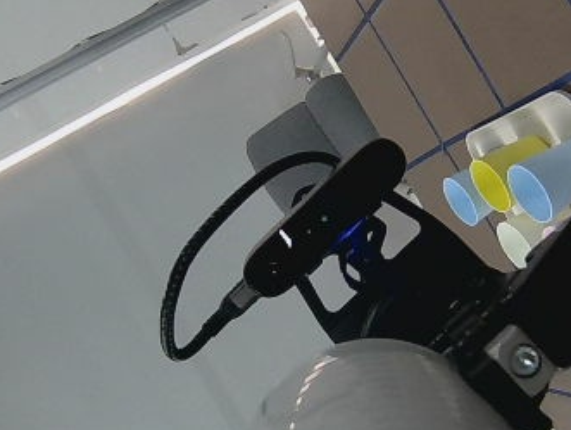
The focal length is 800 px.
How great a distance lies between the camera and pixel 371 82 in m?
1.421

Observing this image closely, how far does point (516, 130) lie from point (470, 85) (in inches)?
3.93

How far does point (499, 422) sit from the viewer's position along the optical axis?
0.168 meters

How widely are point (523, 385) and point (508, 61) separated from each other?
0.827m

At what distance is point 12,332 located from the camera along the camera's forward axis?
2.480 metres

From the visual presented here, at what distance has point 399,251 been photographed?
33.7 centimetres

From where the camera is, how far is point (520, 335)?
0.735 feet

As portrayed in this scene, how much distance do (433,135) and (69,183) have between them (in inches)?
60.84

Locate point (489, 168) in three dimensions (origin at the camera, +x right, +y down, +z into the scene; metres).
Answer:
(0.254, -0.058, 1.000)

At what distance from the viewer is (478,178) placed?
3.382 ft

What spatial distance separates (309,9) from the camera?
1.505 meters

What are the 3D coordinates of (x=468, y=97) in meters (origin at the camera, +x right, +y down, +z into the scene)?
(0.255, -0.163, 1.122)

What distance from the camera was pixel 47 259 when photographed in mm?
2512

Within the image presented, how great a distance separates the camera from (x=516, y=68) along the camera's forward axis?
974 mm

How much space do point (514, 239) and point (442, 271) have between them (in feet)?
2.469

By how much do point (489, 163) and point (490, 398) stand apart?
831 millimetres

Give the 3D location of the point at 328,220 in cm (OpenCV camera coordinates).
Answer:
(1.8, 0.2, 34.2)

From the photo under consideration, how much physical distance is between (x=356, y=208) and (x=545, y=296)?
118 millimetres
